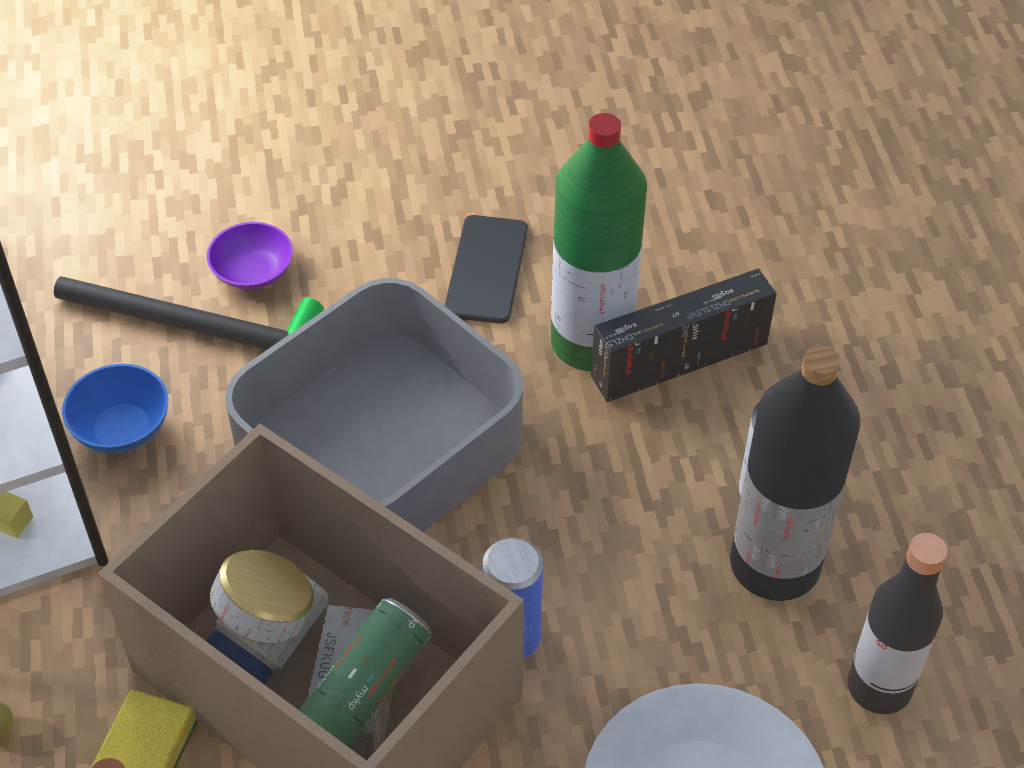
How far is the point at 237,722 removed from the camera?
1.48 metres

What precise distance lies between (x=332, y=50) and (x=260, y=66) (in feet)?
0.30

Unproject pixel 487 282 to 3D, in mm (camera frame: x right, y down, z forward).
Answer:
(-27, -110, 1875)

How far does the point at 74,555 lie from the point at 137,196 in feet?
1.61

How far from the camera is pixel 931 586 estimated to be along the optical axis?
4.671 ft

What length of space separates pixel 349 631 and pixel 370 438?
0.912ft

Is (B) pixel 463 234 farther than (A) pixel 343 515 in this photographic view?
Yes

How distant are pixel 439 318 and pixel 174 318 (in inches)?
11.43

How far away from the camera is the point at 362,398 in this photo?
70.20 inches

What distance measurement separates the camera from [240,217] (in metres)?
1.95

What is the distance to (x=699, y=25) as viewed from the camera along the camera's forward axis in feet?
7.05

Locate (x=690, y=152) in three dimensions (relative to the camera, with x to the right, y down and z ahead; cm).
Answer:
(20.8, -27.0, 201.1)

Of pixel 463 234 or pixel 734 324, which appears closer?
pixel 734 324

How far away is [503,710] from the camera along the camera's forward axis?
61.02 inches

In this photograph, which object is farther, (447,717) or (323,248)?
(323,248)

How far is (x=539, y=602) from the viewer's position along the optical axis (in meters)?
1.54

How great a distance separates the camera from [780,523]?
1.54 m

